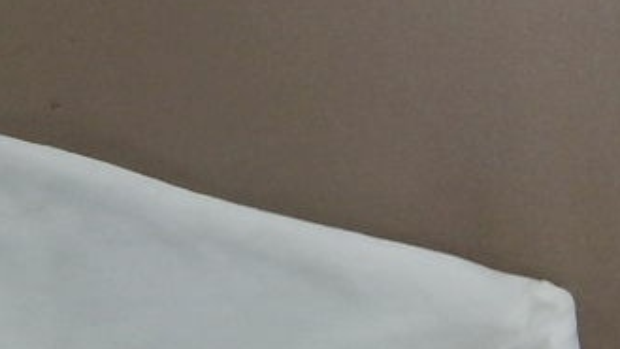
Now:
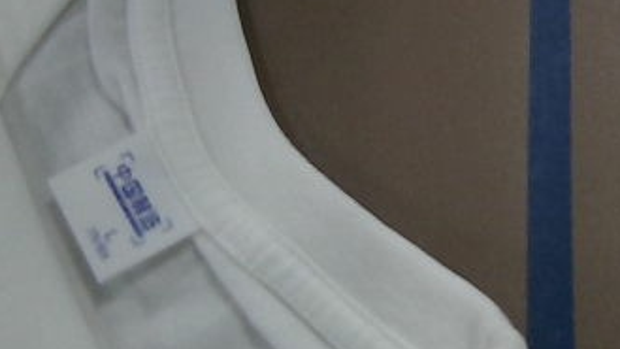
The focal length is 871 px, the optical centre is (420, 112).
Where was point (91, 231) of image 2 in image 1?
out of view
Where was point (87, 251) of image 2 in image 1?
out of view
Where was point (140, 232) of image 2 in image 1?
out of view
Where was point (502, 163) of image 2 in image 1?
out of view
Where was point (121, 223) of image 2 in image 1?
out of view
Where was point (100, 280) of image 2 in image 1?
out of view
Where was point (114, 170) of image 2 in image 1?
out of view
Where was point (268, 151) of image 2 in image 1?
out of view
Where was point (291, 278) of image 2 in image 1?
out of view
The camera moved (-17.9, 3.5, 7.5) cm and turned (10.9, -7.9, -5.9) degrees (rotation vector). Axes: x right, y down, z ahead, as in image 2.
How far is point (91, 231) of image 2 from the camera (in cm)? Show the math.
Match in image 1: out of view, so can't triangulate
Depth ≈ 20.3 cm
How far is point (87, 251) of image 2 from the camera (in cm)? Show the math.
Match in image 1: out of view, so can't triangulate
Depth ≈ 20.1 cm
